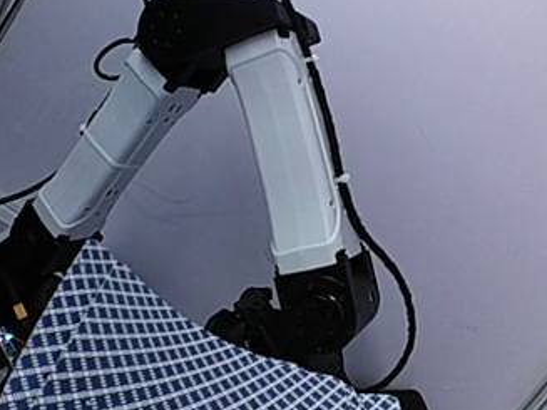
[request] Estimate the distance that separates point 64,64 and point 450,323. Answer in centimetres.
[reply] 67.3 centimetres.
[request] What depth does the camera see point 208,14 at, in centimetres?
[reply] 42.0 centimetres.
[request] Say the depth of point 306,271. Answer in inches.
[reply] 16.2 inches.
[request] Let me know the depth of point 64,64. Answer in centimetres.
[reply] 72.9 centimetres.
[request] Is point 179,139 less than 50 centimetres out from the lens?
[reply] No.
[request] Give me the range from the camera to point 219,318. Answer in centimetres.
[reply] 55.1 centimetres.
